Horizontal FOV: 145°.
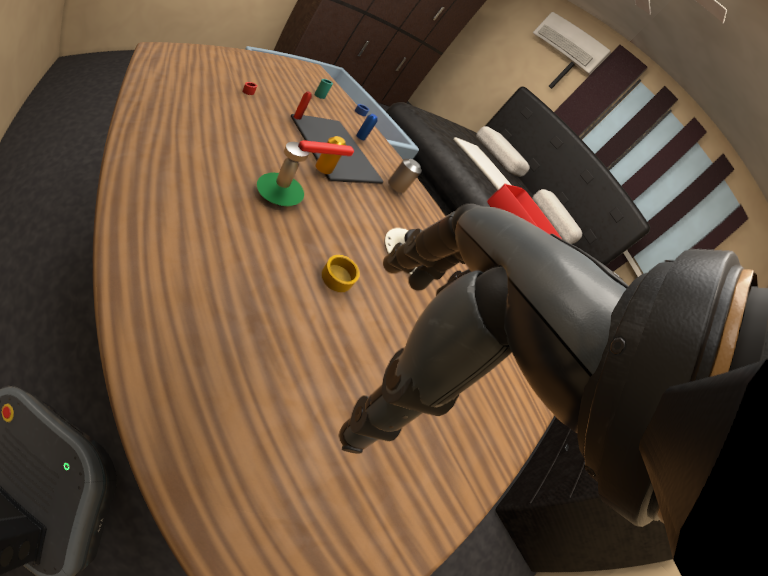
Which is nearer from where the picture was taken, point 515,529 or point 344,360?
point 344,360

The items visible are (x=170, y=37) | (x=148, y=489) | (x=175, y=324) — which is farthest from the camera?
(x=170, y=37)

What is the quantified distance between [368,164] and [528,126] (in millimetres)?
2857

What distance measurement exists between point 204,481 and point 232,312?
18.4 centimetres

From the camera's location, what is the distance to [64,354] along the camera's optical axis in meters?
0.606

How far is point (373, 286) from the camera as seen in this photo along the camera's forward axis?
45.0cm

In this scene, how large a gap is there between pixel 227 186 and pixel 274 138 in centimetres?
19.0

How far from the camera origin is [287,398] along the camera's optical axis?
0.295m

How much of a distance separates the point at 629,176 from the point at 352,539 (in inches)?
140.24

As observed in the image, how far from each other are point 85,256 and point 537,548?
8.000 ft

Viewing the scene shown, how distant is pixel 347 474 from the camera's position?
27.9cm

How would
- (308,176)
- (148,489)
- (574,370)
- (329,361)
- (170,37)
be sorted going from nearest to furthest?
(574,370)
(148,489)
(329,361)
(308,176)
(170,37)

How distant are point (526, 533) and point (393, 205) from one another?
5.187ft

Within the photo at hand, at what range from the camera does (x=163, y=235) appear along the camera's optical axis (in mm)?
305

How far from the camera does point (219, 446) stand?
0.754 feet

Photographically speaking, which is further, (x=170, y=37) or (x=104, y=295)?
(x=170, y=37)

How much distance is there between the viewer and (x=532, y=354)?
0.064 metres

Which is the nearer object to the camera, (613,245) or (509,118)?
(613,245)

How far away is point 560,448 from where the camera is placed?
132.9cm

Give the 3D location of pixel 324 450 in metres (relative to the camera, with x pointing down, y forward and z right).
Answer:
(0.170, 0.283, -0.062)

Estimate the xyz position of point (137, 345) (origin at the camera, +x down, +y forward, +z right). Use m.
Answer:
(0.058, 0.231, -0.248)

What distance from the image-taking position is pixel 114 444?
592 mm

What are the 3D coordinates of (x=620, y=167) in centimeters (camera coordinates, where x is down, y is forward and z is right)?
(-125.5, 231.1, 246.3)
